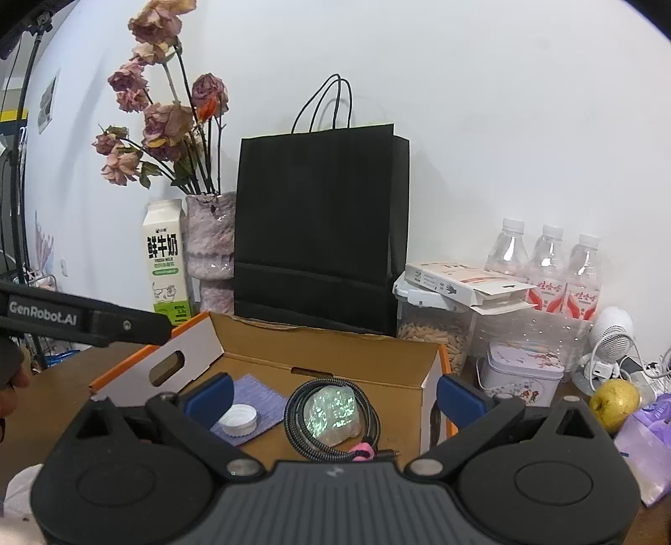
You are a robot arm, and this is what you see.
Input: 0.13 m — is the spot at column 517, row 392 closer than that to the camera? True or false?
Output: False.
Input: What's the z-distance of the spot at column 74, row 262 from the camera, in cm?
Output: 103.4 cm.
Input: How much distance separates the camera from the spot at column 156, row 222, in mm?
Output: 471 mm.
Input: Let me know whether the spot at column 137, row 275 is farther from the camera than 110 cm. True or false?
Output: False.
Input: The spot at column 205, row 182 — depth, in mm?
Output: 467 mm.
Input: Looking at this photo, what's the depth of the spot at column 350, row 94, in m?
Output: 0.432 m.
